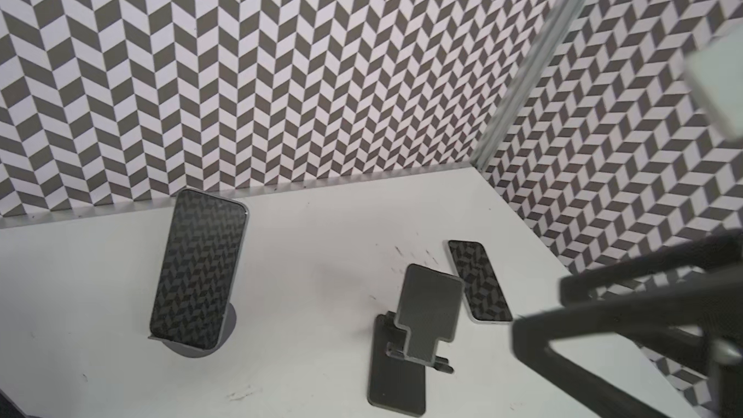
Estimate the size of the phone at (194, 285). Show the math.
Actual size ≈ 15.2 cm
Endpoints: (181, 344), (215, 196)
Size in the image = √((215 − 181)² + (344 − 196)²) = 152 px
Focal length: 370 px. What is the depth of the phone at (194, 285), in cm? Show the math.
Depth = focal length × actual size ÷ size in the image = 370 × 15.2 ÷ 152 = 37.0 cm
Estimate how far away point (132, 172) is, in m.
0.52
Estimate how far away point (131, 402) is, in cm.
37.2
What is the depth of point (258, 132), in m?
0.57
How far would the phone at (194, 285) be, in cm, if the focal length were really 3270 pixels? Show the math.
Depth = focal length × actual size ÷ size in the image = 3270 × 15.2 ÷ 152 = 327.0 cm
